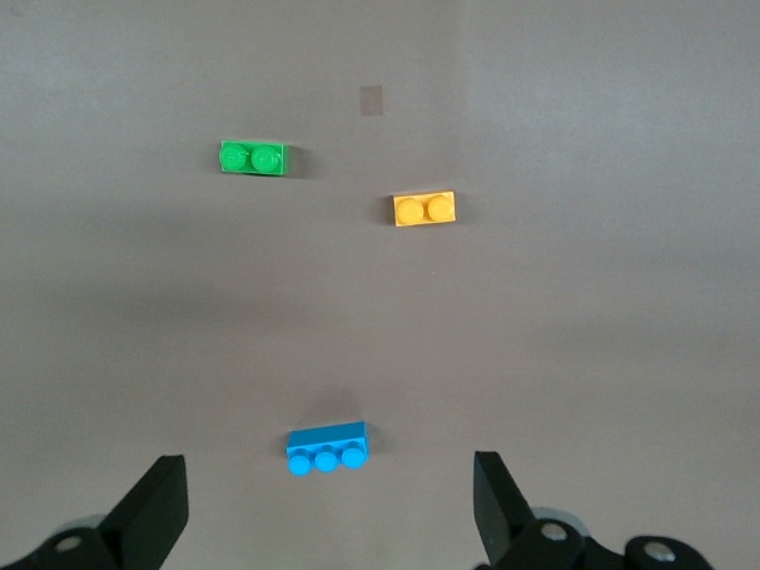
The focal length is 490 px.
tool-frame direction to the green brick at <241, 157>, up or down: up
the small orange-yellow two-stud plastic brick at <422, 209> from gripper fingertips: 14.4 inches
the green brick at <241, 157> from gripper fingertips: 14.9 inches
